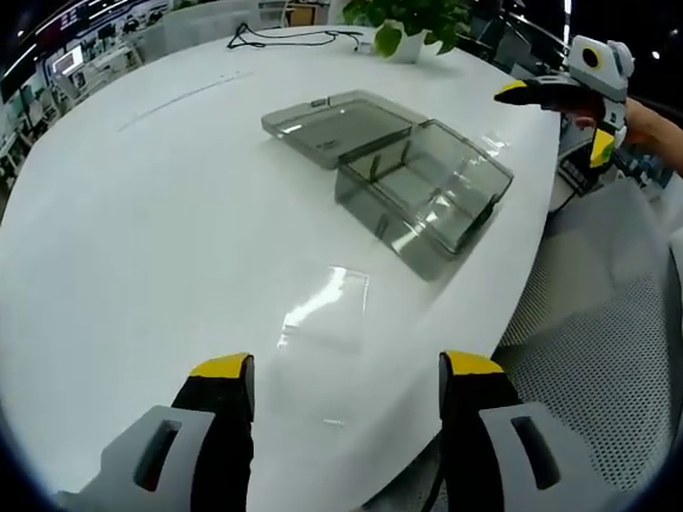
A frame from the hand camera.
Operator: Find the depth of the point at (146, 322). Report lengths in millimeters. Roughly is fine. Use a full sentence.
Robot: The estimated depth of the point at (146, 322) from the camera is 139 mm.
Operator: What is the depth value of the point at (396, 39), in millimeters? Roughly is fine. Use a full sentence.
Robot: From the look of it, the point at (396, 39) is 439 mm from the camera.
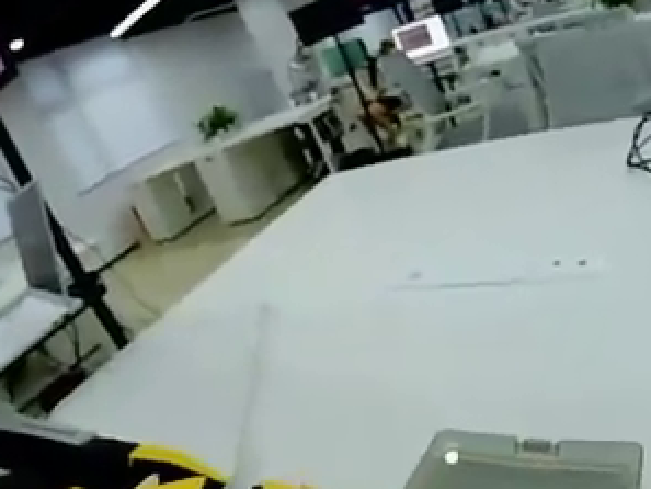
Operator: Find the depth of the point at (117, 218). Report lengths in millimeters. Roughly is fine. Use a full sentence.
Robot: The estimated depth of the point at (117, 218) from the camera is 4938 mm.
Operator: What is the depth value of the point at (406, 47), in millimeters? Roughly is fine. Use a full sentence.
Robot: From the look of it, the point at (406, 47) is 2620 mm from the camera.
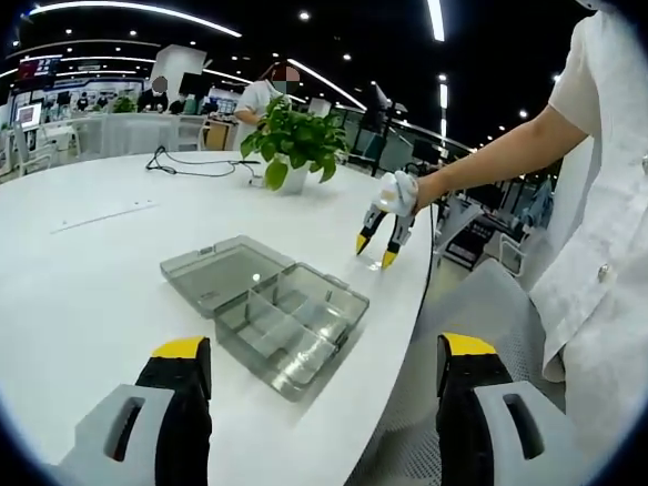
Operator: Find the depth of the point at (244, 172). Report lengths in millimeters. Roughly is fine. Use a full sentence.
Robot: The estimated depth of the point at (244, 172) from the camera is 869 mm.
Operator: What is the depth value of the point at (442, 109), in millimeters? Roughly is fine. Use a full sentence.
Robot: From the look of it, the point at (442, 109) is 4094 mm from the camera.
